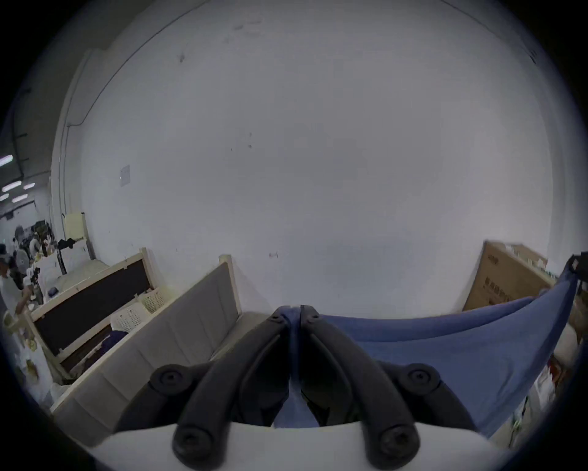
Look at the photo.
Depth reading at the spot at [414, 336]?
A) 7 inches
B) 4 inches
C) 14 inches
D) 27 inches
D)
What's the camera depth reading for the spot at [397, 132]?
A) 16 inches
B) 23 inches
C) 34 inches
B)
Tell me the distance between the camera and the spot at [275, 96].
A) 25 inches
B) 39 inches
A)
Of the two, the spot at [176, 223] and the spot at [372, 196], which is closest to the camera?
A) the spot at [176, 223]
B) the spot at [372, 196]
B)
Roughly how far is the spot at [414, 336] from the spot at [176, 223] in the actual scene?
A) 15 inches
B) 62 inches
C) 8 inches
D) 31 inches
B)
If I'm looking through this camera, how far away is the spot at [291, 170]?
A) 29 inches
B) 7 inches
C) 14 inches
A)
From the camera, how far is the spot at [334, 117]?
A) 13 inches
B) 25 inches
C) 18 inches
B)
